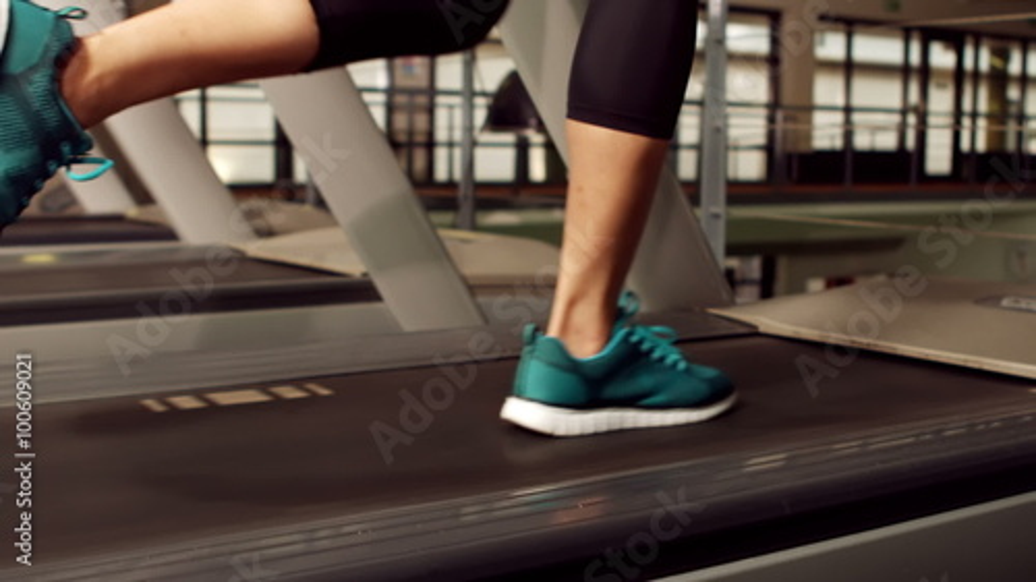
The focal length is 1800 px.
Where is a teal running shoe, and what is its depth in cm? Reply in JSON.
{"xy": [614, 384], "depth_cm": 196.1}
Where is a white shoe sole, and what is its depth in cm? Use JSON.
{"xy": [601, 417], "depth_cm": 198.0}
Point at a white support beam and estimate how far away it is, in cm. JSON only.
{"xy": [371, 199], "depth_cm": 314.8}
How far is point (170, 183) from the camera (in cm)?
469.6
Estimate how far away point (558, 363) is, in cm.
191.2
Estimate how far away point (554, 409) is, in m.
1.943
